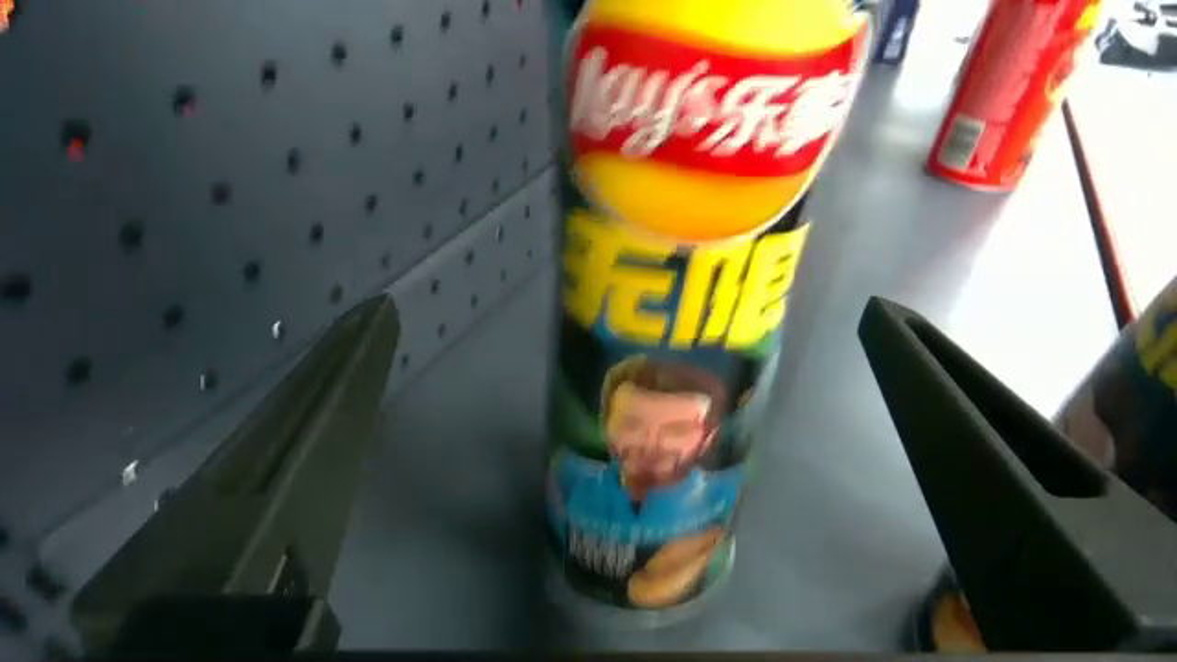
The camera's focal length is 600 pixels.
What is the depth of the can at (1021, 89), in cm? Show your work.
Physical span ~ 6.3 cm
Opposite edges: (964, 65), (1055, 104)
Apparent span = sqrt((1055 - 964)**2 + (104 - 65)**2) = 99 px
Depth = focal length * physical span / apparent span = 600 * 6.3 / 99 = 38.2 cm
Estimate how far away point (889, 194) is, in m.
0.437
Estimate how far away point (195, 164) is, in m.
0.165
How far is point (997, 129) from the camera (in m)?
0.408
